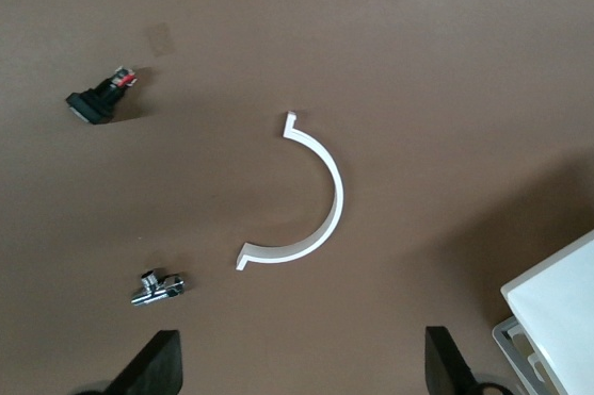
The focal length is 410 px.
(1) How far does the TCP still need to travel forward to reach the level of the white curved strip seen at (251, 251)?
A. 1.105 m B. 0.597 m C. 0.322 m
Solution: C.
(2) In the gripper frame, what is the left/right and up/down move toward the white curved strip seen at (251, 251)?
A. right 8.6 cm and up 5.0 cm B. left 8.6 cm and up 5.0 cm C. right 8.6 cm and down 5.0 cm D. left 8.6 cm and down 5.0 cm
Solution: D.
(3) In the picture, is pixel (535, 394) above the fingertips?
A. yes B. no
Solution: B.
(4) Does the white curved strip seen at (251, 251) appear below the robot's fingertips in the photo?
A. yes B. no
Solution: B.
